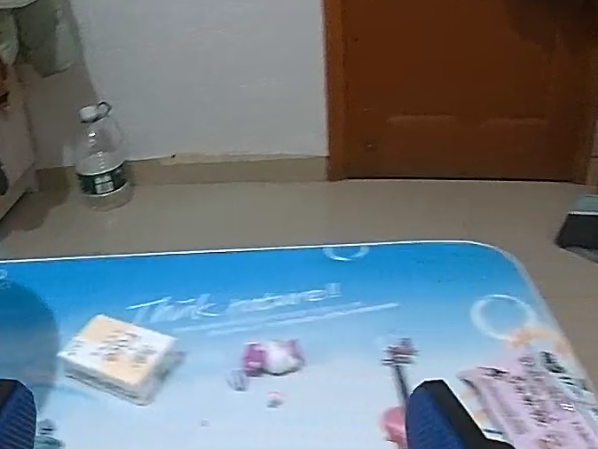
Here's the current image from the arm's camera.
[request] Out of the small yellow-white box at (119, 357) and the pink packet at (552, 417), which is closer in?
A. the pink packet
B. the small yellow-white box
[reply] A
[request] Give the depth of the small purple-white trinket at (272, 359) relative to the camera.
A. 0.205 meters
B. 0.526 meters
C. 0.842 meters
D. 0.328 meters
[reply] D
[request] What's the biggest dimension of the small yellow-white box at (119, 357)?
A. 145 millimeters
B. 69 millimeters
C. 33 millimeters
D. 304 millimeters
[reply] B
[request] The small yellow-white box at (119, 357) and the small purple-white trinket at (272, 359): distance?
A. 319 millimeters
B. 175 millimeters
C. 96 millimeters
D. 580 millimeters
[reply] C
